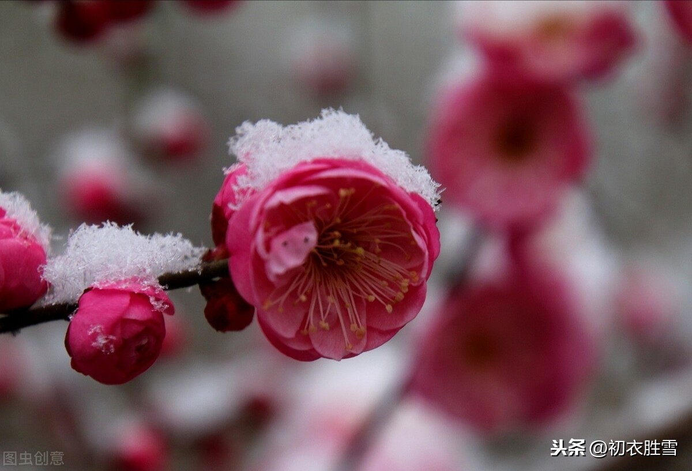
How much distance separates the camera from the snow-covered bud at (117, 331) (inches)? 3.2 inches.
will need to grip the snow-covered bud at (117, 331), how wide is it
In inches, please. 0.4 inches.
